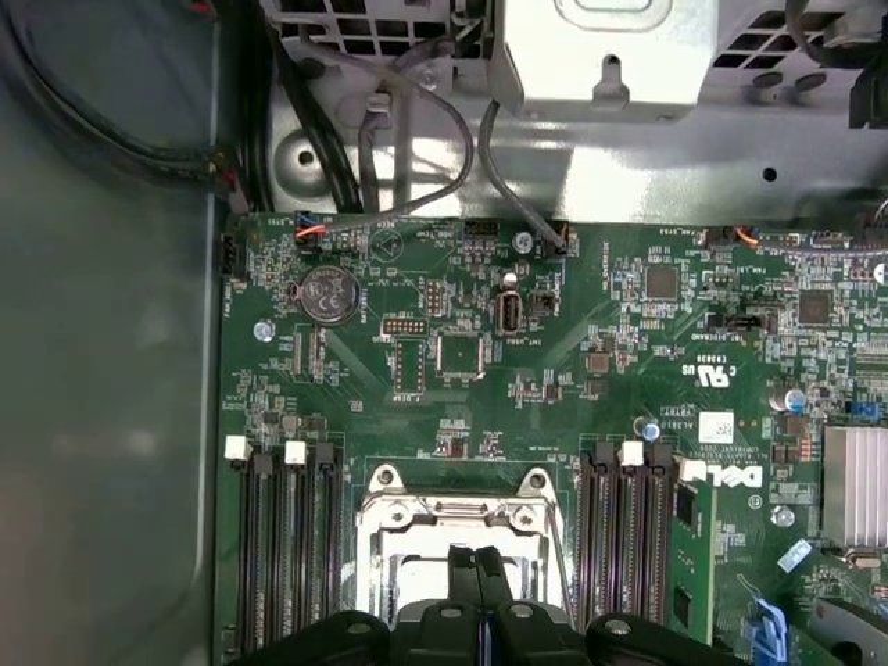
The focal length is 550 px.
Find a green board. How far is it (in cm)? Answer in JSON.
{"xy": [673, 329], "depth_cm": 20.4}
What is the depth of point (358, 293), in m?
0.202
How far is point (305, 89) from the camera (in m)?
0.218
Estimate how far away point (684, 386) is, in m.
0.204
